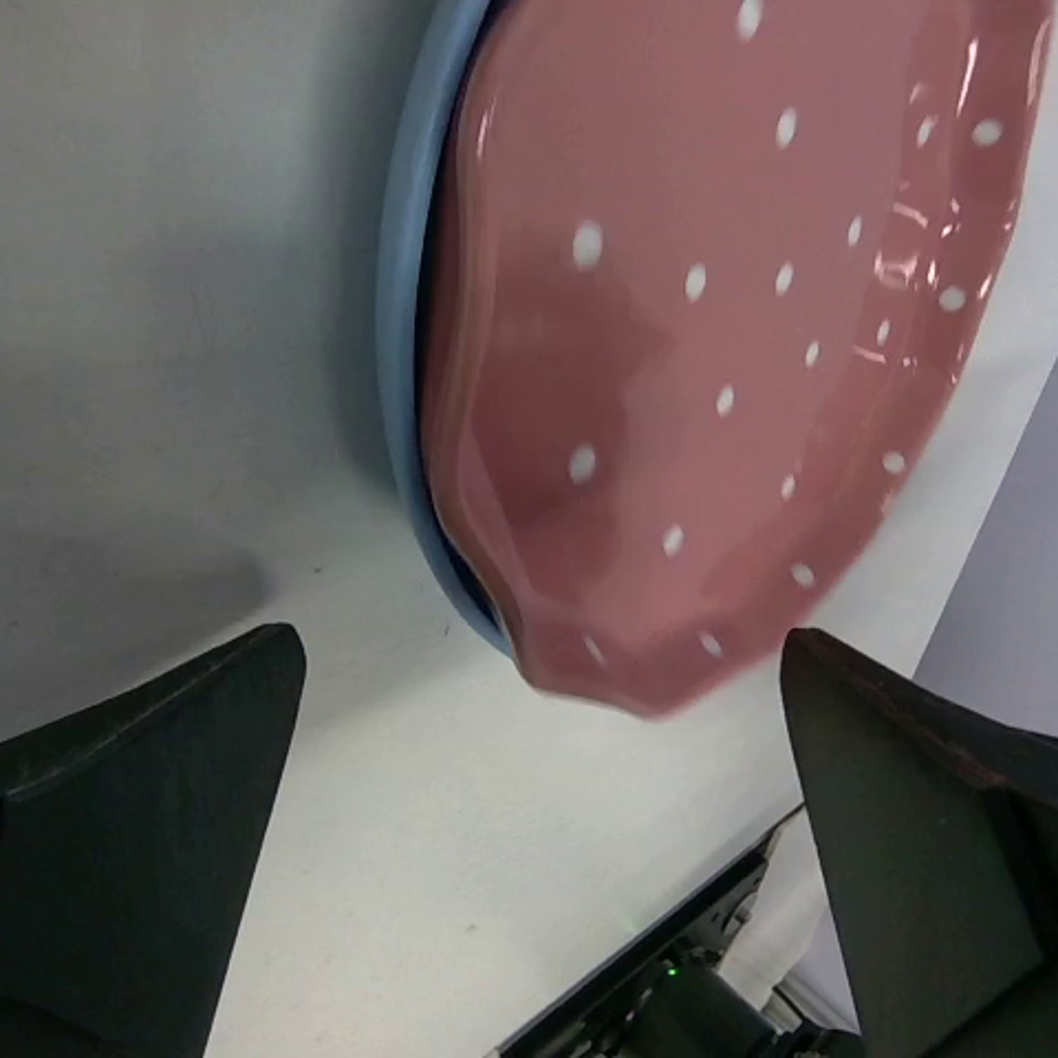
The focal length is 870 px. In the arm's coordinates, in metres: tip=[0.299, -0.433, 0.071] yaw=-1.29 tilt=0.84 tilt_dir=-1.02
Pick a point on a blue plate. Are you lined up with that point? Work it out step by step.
Blue plate: at (452, 34)
Going straight down, the gripper lands at: (392, 537)
Error right in the image ≈ 0.009 m
Error up in the image ≈ 0.089 m
Image right, in the arm's axes = (cos(yaw), sin(yaw)) = (cos(-1.29), sin(-1.29)) = (0.277, -0.961)
Image up, in the arm's axes = (-sin(yaw), cos(yaw)) = (0.961, 0.277)
Move = error right × image right + error up × image up = 0.009 × (0.277, -0.961) + 0.089 × (0.961, 0.277) = (0.088, 0.016) m
Goal = tip + move = (0.299, -0.433) + (0.088, 0.016) = (0.387, -0.417) m
Length of the move = √(0.088² + 0.016²) = 0.089 m
Lined up (within 0.02 m)? 0.089 ≥ 0.02, so no
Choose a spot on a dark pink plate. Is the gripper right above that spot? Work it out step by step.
Dark pink plate: at (726, 214)
Going straight down, the gripper lands at: (392, 537)
Error right in the image ≈ 0.069 m
Error up in the image ≈ 0.053 m
Image right, in the arm's axes = (cos(yaw), sin(yaw)) = (cos(-1.29), sin(-1.29)) = (0.277, -0.961)
Image up, in the arm's axes = (-sin(yaw), cos(yaw)) = (0.961, 0.277)
Move = error right × image right + error up × image up = 0.069 × (0.277, -0.961) + 0.053 × (0.961, 0.277) = (0.070, -0.052) m
Goal = tip + move = (0.299, -0.433) + (0.070, -0.052) = (0.369, -0.485) m
Length of the move = √(0.070² + (-0.052)²) = 0.087 m
Lined up (within 0.02 m)? 0.087 ≥ 0.02, so no
